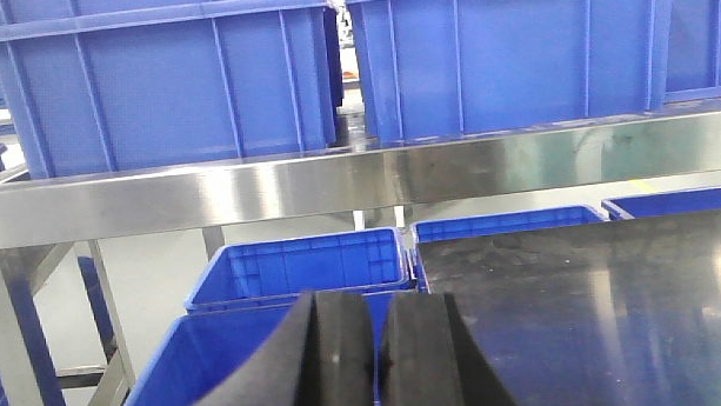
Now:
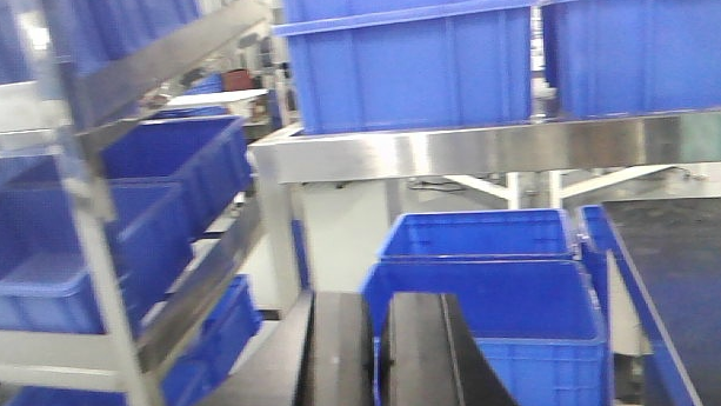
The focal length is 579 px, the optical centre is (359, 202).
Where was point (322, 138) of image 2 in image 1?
[51, 184]
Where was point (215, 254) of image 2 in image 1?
out of view
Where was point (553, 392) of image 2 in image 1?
out of view
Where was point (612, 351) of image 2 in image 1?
hidden
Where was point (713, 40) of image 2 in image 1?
[525, 49]
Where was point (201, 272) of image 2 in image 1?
out of view
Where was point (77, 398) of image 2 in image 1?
out of view
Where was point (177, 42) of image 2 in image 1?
out of view
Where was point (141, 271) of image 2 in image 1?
out of view
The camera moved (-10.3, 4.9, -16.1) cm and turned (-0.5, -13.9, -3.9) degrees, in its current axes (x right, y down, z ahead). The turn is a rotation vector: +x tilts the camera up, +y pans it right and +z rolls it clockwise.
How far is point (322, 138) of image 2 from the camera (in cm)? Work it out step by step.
Match in image 1: (51, 184)
Lens distortion: small
Corrected for the turn = (51, 184) rotated by (0.5, 13.9, 3.9) degrees = (215, 166)
Disparity in x = 215 − 322 = -107 px
Pixels from centre = 215 − 359 = -144 px
Depth = (focal length × move right − pixels from centre × move ahead) ÷ disparity = (579 × (-10.3) − (-144) × (-16.1)) ÷ (-107) = (-5963.7 − 2318.4) ÷ (-107) = -8282.1 ÷ (-107) = 77.4 cm
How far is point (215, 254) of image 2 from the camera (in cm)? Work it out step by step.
Match in image 1: out of view, so can't triangulate
Estimated depth ≈ 128.3 cm
